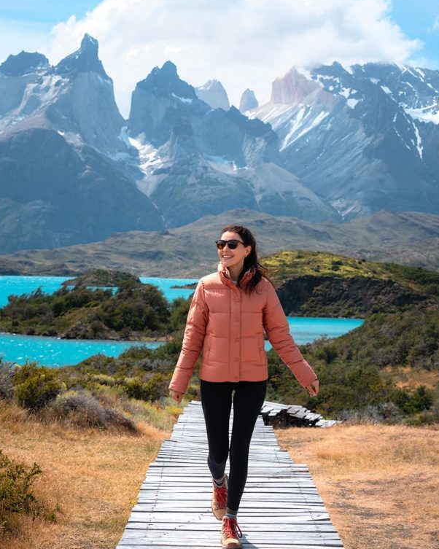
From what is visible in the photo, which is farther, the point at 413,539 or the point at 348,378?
the point at 348,378

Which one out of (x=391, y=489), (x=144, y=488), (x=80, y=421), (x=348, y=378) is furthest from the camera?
(x=348, y=378)

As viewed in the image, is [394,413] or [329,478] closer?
[329,478]

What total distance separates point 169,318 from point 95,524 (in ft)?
170

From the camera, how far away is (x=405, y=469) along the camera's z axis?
10485mm

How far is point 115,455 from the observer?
32.6ft

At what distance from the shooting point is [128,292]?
60255 millimetres

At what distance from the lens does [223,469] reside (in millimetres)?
5113

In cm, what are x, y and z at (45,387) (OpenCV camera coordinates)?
(-272, 177, 1135)

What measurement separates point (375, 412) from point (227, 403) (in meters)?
12.6

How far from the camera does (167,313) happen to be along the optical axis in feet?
195

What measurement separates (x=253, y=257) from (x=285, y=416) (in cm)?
1174

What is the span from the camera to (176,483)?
21.2 ft

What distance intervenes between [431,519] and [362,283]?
72404mm

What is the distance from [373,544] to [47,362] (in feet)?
112

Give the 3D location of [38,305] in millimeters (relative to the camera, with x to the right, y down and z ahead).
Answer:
(-15338, 2661, 61382)

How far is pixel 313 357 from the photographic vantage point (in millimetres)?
31688

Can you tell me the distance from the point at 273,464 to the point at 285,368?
18.3 meters

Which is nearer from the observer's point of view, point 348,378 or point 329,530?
point 329,530

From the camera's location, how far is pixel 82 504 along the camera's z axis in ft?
24.1

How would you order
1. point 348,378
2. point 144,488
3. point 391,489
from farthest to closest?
point 348,378 > point 391,489 > point 144,488

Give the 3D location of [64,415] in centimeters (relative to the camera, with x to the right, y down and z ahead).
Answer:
(-239, 219, 1122)

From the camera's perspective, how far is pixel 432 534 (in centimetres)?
727
